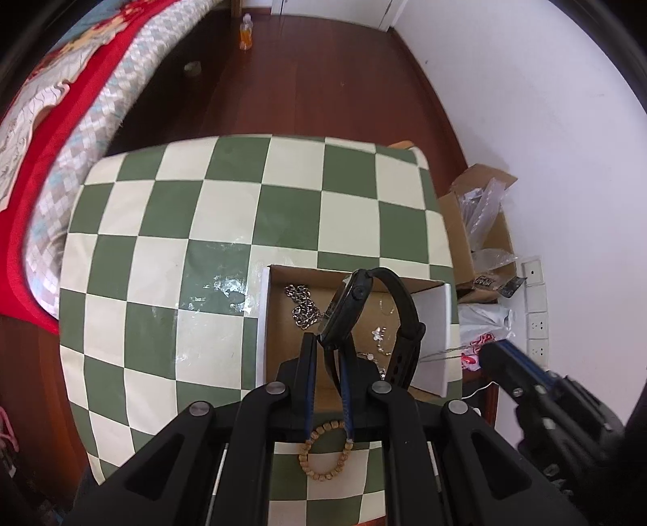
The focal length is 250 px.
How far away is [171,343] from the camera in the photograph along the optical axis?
22.6cm

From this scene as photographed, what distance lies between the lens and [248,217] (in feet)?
0.893

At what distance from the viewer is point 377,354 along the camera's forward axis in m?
0.272

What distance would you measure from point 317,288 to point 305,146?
0.195m

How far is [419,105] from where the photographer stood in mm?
1035

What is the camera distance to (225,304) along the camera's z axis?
0.248m

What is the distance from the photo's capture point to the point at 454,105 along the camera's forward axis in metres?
0.881

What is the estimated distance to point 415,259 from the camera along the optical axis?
30.8cm

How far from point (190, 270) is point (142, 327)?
89 mm

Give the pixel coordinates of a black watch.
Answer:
(366, 312)

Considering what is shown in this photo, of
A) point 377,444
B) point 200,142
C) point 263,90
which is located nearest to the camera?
point 377,444

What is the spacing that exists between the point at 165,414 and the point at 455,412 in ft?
0.950

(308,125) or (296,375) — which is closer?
(296,375)

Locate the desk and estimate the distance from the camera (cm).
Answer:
[227,227], 26.4 cm

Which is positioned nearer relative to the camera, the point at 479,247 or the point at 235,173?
the point at 235,173

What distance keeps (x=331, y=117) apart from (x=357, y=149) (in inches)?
28.81

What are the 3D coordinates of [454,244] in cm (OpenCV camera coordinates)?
(38.9, -9.0, 67.3)

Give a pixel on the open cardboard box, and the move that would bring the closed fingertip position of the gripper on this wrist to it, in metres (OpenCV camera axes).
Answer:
[263,320], offset (-0.048, 0.001, 0.056)

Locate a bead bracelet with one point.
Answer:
(324, 449)

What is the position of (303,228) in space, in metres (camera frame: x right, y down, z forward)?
(-0.025, -0.053, 0.284)

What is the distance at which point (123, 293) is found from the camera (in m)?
0.221
